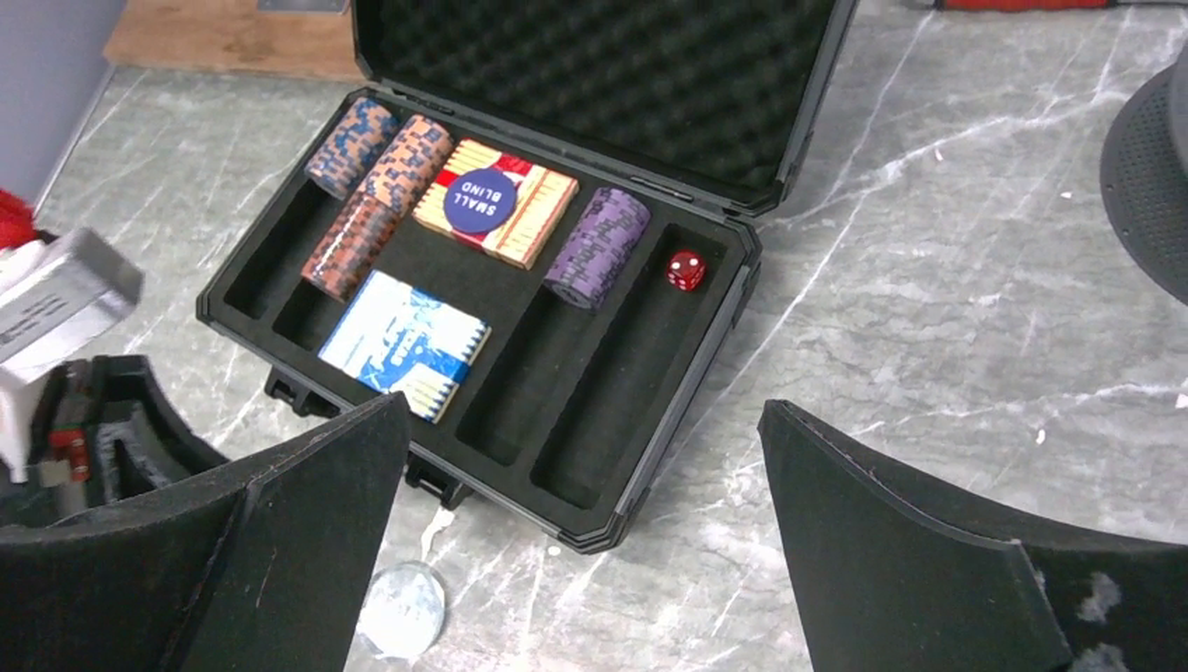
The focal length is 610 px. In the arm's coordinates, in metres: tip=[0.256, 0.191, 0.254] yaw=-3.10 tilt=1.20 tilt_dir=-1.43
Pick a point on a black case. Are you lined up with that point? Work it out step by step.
Black case: at (653, 97)
Spot straight below the gripper: (694, 482)
Error right in the image: about -0.008 m
Error up in the image: about 0.227 m
Image right, in the arm's axes = (cos(yaw), sin(yaw)) = (cos(-3.10), sin(-3.10)) = (-0.999, -0.042)
Image up, in the arm's axes = (-sin(yaw), cos(yaw)) = (0.042, -0.999)
Move = error right * image right + error up * image up = -0.008 * (-0.999, -0.042) + 0.227 * (0.042, -0.999) = (0.018, -0.226) m
New position = tip + move = (0.256, 0.191) + (0.018, -0.226) = (0.274, -0.035) m
Distance to move = sqrt(0.018^2 + (-0.226)^2) = 0.227 m
Lined up (within 0.02 m)? 0.227 >= 0.02, so no
